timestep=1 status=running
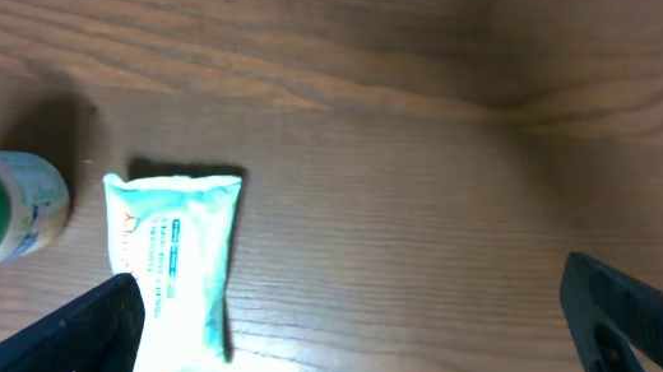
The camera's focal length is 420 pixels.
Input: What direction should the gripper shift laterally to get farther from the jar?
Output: Right.
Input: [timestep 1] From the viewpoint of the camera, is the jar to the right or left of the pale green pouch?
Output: Left.
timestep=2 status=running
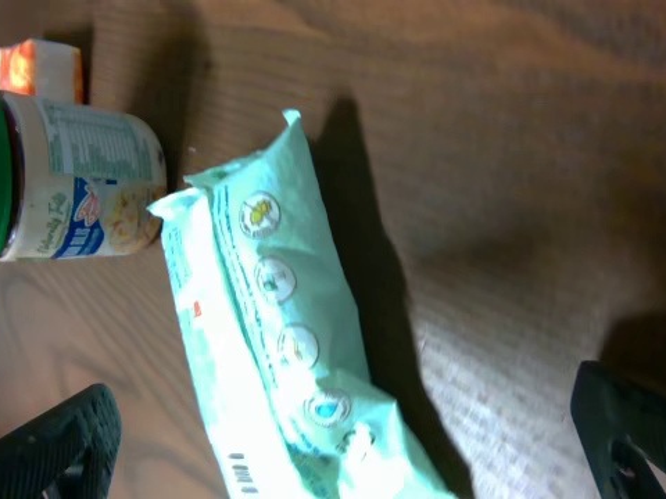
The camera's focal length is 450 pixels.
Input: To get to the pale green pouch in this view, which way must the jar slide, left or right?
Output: Right.
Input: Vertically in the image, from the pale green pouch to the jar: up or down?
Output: Up.
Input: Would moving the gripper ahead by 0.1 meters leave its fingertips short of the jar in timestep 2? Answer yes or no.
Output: No.
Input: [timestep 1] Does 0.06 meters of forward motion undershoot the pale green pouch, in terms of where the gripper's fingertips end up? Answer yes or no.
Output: Yes.
